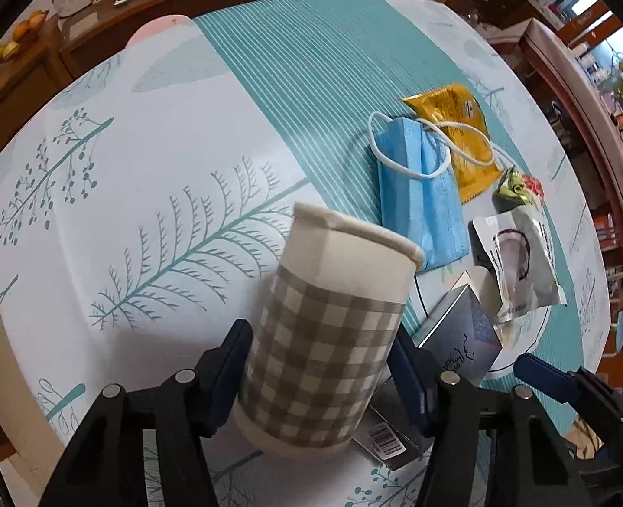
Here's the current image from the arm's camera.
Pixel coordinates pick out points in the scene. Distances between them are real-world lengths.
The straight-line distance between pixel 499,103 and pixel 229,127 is twenty-seven centimetres.
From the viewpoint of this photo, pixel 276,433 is eight centimetres away.
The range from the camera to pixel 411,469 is twelve centimetres.
